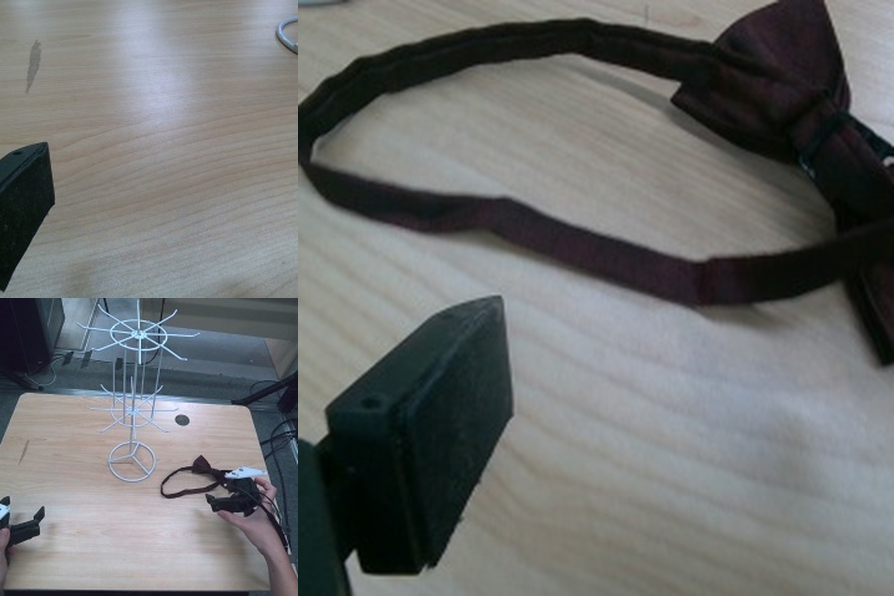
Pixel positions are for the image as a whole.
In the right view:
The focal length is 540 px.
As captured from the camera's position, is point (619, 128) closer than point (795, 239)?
No

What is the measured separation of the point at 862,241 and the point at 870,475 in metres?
0.06

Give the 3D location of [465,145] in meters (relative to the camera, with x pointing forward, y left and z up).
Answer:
(0.184, 0.042, 0.050)

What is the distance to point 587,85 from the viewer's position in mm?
189

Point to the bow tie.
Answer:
(850, 160)

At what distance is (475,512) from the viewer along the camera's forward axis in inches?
5.61

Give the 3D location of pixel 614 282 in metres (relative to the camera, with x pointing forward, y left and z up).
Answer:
(0.161, -0.006, 0.005)

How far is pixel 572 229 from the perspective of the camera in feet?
0.55

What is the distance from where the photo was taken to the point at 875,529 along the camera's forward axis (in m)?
0.13

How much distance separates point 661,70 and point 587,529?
0.14 meters

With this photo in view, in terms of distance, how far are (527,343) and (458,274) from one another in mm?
31

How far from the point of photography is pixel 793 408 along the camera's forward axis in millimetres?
142

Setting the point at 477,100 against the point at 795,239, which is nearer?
the point at 795,239

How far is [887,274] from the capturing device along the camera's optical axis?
14.6cm

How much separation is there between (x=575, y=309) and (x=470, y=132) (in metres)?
0.07

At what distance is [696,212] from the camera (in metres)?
0.17

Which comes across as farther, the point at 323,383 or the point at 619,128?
the point at 619,128

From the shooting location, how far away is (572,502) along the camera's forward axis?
0.460ft
